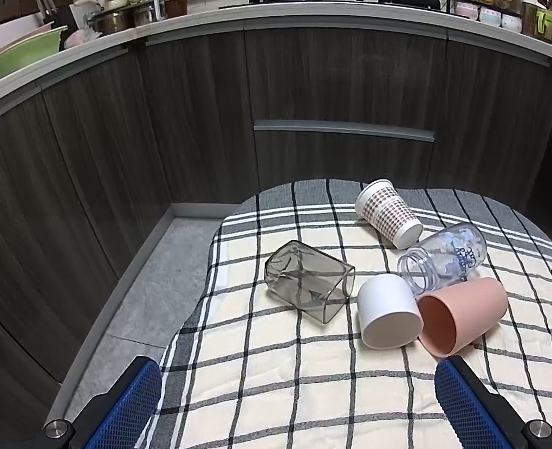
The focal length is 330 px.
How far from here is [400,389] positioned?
0.301 m

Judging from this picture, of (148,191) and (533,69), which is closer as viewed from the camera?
(533,69)

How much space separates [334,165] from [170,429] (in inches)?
38.47

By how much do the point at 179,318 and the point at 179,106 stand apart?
71.3cm

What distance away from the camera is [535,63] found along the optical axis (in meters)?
0.705

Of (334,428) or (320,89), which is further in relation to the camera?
(320,89)

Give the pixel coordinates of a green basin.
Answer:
(26,54)

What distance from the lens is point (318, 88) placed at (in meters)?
0.967

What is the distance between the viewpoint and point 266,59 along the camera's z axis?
938 mm

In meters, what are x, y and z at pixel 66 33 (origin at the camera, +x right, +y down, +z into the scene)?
(-0.901, -0.845, 1.053)

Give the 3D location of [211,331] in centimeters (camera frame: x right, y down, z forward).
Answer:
(-7.9, 12.7, 38.2)

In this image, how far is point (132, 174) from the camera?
1.069m

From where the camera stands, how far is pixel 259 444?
0.877 feet

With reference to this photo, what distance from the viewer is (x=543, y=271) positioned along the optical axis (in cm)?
40.5

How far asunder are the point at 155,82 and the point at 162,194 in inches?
17.79

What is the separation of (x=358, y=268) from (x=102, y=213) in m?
0.810

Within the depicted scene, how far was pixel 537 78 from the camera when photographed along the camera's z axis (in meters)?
0.731
